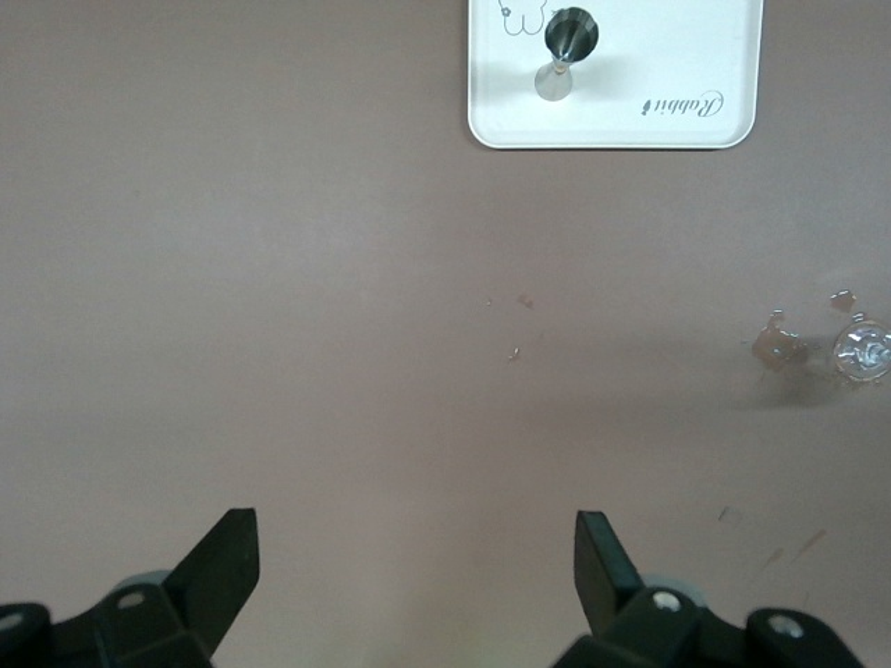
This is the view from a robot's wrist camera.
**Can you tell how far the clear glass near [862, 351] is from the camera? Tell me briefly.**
Around 60.7 centimeters.

